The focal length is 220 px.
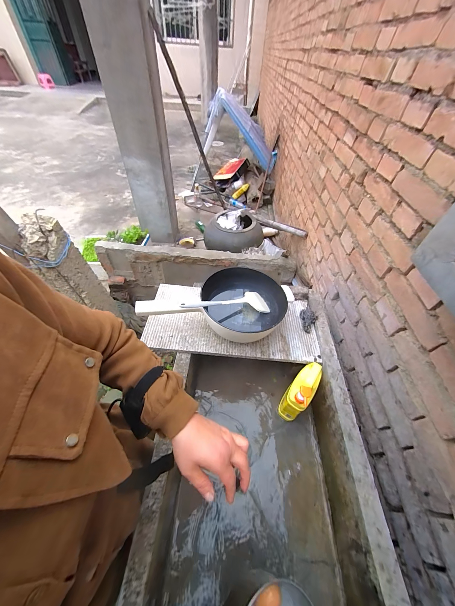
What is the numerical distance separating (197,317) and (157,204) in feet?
4.452

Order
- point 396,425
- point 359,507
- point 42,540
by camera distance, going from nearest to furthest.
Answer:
point 42,540, point 359,507, point 396,425

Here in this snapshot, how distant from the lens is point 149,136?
144.4 cm

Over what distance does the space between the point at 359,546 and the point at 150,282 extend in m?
1.427

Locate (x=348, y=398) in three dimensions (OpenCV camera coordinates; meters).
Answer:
(0.340, 0.271, 0.618)

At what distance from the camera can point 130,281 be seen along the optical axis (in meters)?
1.485

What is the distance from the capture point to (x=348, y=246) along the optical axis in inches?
32.86

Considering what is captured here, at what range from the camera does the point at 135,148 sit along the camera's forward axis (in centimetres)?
147.6

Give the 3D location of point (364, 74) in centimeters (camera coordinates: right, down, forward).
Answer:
(49.7, -83.1, 79.7)

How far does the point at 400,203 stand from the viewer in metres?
0.596

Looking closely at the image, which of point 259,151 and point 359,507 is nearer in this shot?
point 359,507

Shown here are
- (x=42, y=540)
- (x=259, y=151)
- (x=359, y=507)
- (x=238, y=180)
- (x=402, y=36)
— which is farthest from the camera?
(x=238, y=180)

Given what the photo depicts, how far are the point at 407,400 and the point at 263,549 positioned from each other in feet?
1.744

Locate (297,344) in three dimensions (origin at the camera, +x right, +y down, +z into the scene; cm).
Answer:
(23.8, 14.2, 74.8)

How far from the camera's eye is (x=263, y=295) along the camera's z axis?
2.533 ft

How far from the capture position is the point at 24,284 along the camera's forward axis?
0.654 ft

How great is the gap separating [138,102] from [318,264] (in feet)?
4.756

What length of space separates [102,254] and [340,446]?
1.415m

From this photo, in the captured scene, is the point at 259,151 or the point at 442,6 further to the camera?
the point at 259,151

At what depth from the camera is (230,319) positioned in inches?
28.13

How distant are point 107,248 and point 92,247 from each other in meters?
0.630

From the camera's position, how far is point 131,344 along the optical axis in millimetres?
364
